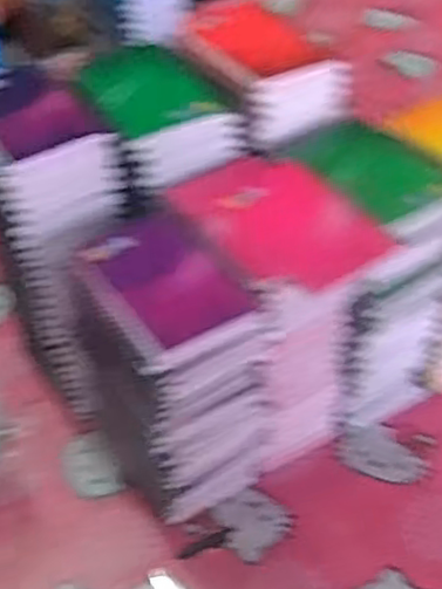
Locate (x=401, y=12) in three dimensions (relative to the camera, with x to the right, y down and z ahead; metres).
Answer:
(0.297, -0.459, 1.434)

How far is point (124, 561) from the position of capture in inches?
26.16

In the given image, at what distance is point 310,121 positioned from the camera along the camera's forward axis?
703 millimetres

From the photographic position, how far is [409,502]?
72.4cm

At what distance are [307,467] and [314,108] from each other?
31.2 centimetres

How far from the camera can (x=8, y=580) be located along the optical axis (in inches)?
25.99

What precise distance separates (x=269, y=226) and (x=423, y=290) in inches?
6.62

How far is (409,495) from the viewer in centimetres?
72.9

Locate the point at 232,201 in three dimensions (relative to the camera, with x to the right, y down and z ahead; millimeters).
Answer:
(9, -69, 638)

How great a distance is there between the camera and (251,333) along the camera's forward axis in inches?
22.26

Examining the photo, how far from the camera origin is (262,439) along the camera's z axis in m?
0.668

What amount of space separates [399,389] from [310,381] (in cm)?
13.3

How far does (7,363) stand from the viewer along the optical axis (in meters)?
0.833

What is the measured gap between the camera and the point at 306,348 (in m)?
0.638

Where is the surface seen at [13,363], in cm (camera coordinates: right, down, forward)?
(-21.4, 7.2, 83.4)
